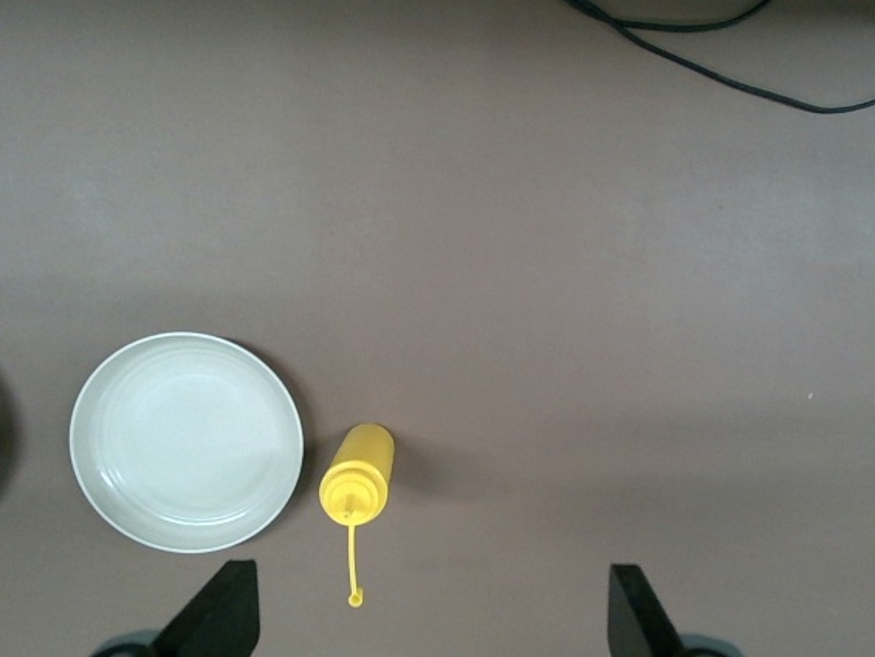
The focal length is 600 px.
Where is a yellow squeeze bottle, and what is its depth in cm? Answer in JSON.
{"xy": [355, 481], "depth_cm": 41.2}
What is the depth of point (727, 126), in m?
0.557
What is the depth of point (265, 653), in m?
0.576
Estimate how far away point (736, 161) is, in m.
0.561
